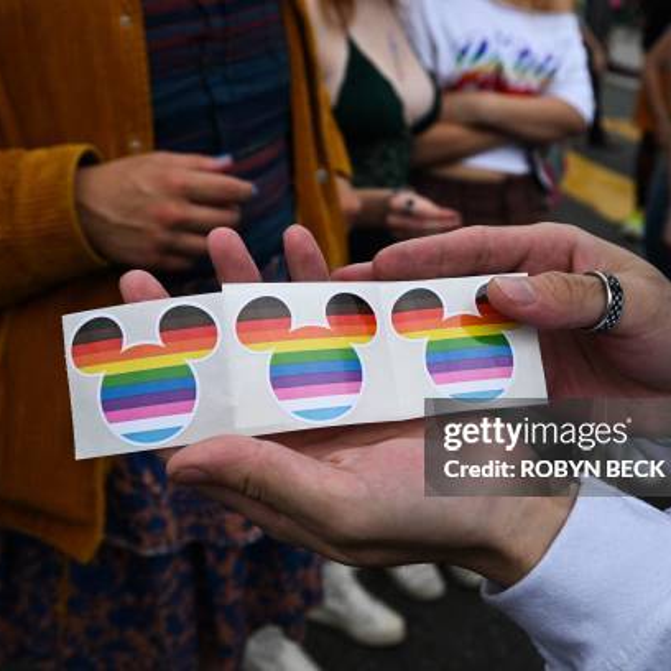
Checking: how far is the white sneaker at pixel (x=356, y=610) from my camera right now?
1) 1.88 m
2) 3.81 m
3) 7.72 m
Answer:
1)
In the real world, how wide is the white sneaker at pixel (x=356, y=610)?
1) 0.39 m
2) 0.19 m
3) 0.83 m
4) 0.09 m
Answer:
4)
